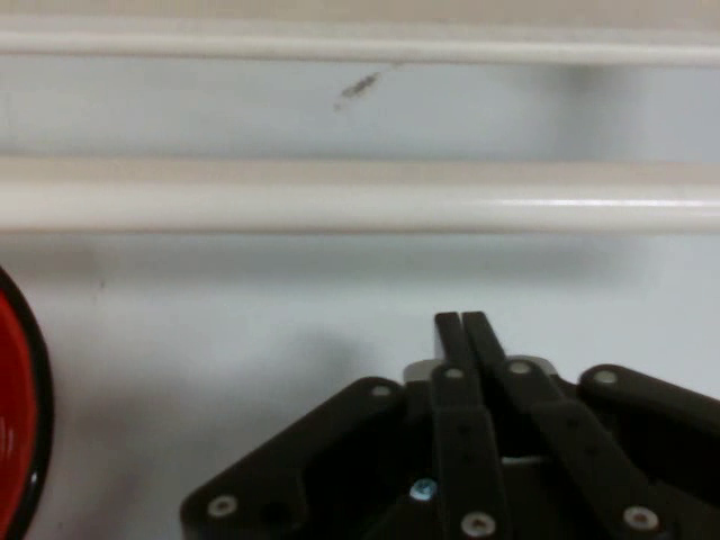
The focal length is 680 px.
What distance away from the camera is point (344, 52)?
5.84 inches

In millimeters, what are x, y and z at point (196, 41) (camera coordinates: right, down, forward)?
(-34, -48, 143)

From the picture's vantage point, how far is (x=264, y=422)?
0.874 feet

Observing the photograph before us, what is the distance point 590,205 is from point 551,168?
1.4cm

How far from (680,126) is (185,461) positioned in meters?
0.254

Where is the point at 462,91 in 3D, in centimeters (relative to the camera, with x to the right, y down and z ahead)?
(4.5, -7.8, 30.0)

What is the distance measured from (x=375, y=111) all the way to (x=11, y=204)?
0.165m

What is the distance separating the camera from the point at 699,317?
293 millimetres

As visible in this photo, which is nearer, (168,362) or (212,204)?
(212,204)

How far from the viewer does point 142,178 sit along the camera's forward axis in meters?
0.169

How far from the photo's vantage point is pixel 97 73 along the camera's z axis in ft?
0.939

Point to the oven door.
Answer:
(339,197)

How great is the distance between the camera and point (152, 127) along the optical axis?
283mm

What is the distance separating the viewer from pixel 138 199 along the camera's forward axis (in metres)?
0.168

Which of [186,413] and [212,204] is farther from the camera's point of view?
[186,413]

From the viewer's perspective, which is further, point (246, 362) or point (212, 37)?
point (246, 362)

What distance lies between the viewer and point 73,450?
259 mm

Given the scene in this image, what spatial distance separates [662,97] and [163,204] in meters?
0.238
